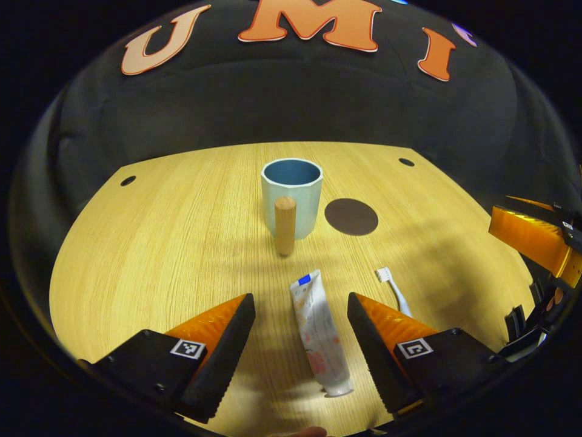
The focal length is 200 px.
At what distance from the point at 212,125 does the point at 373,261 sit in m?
0.593

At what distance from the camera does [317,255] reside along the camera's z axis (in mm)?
267

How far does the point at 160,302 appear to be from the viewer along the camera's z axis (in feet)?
0.641

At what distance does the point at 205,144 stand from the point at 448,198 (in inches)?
30.17

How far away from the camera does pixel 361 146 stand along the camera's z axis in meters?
0.604

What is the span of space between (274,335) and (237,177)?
0.362 meters

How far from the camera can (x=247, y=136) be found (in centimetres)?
56.0

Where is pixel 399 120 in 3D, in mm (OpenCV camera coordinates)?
(374, -398, 525)

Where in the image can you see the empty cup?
[292,204]

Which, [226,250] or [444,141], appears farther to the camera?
[444,141]

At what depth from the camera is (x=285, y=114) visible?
50.9cm

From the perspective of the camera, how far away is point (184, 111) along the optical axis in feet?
1.439

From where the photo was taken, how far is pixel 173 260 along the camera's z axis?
9.73 inches

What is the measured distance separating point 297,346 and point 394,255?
207 mm

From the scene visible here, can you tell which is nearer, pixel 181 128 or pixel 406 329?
pixel 406 329

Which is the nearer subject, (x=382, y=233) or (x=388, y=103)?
(x=382, y=233)

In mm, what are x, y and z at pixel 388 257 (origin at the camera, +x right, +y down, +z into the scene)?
(150, 67, 265)

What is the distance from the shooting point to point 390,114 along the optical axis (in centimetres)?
50.6
